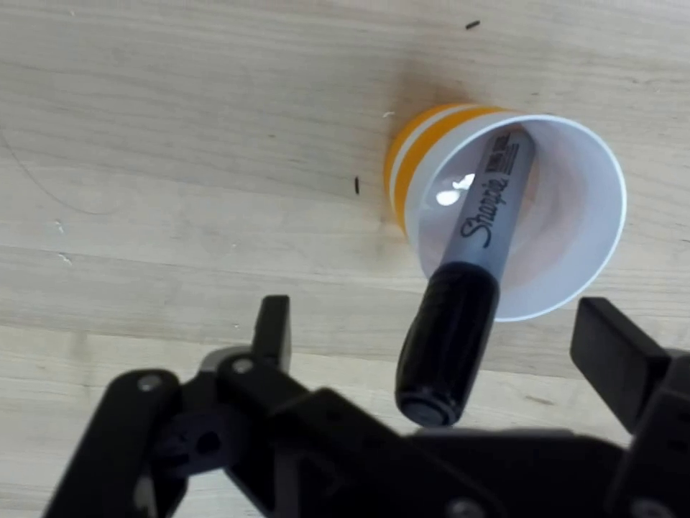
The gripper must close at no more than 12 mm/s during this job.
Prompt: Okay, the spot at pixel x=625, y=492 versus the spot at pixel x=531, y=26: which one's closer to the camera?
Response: the spot at pixel x=625, y=492

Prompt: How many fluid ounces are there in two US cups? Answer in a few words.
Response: 16 US fluid ounces

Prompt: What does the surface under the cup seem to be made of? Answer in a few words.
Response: Light-coloured wood

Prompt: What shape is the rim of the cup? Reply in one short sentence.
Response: The rim of the cup is round.

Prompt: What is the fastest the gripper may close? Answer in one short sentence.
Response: The gripper may close at up to 12 mm/s.

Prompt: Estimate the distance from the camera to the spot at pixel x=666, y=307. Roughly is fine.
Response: 297 millimetres

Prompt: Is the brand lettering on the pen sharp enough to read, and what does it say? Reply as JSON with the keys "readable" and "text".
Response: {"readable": true, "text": "Sharpie"}

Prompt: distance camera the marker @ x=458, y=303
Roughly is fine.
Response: 159 millimetres

